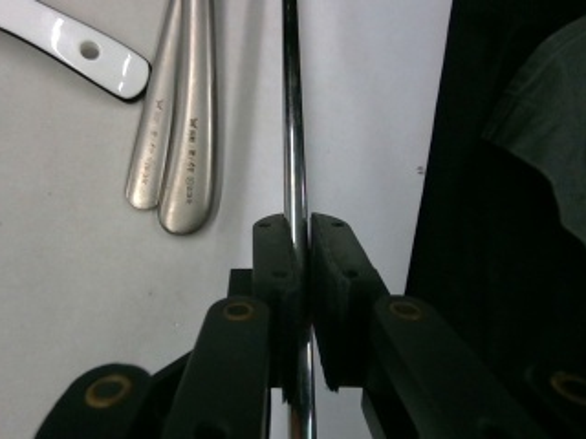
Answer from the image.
Measure the point at 533,103 to the point at 513,108, straight line. Use centimeters. No need to be exact. Write numbers in words.
one centimetre
Measure the fork @ 180,119 to the white ceramic spoon @ 61,37, straight line. Use centimeters. No need to be exact. Write numbers in words.
five centimetres
Measure the point at 22,200 to the point at 356,295, straight line. Use centimeters. No need to be exact. Write numbers in words.
twelve centimetres
Measure the point at 447,300 to the point at 312,156, straight line. Use centimeters. No need to be exact. Write numbers in words.
twelve centimetres
Tell me the distance from the camera to the white ceramic spoon @ 61,37. Use centimeters. No need to be exact. Write numbers in words.
thirteen centimetres
Let me know the depth of the fork @ 180,119. Use centimeters. No need to be exact. Write numbers in words.
fourteen centimetres
In terms of depth, which comes first from the camera: the point at 513,108 or the point at 374,185?
the point at 374,185
What's the range from the camera to the point at 533,103? Use centimeters. No need to be exact. Write numbers in words.
twenty-one centimetres
